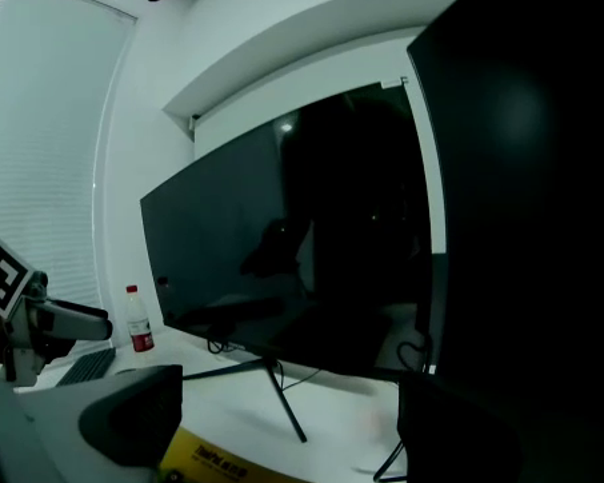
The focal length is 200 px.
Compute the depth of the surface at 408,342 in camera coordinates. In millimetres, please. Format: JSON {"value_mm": 203}
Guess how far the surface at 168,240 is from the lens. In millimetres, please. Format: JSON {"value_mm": 399}
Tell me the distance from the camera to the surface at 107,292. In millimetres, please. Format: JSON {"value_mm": 503}
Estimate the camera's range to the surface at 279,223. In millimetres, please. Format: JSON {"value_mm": 266}
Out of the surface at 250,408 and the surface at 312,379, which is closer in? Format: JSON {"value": "surface at 250,408"}
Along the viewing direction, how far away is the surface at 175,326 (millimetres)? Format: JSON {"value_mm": 435}
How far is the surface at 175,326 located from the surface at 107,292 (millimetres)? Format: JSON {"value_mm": 352}
